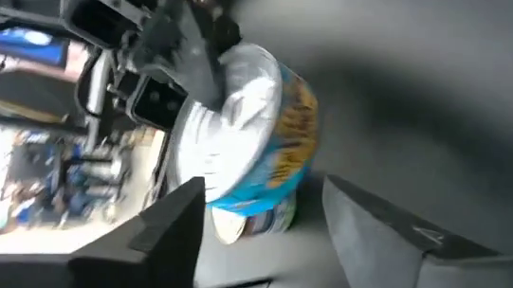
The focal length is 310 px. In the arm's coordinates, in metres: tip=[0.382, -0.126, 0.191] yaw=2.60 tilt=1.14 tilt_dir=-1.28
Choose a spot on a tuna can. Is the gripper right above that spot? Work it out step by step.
Tuna can: pixel (245, 146)
Where the gripper would land: (497, 208)
Gap right in the picture ≈ -0.021 m
Gap up in the picture ≈ 0.022 m
Picture right, in the arm's axes = (cos(yaw), sin(yaw)) = (cos(2.60), sin(2.60)) = (-0.857, 0.516)
Picture up, in the arm's axes = (-sin(yaw), cos(yaw)) = (-0.516, -0.857)
Move = gap right · picture right + gap up · picture up = -0.021 · (-0.857, 0.516) + 0.022 · (-0.516, -0.857) = (0.007, -0.030) m
Target = tip + move = (0.382, -0.126) + (0.007, -0.030) = (0.389, -0.156) m
Length of the move = √(0.007² + (-0.030)²) = 0.031 m
Lined up (within 0.02 m)? 0.031 ≥ 0.02, so no
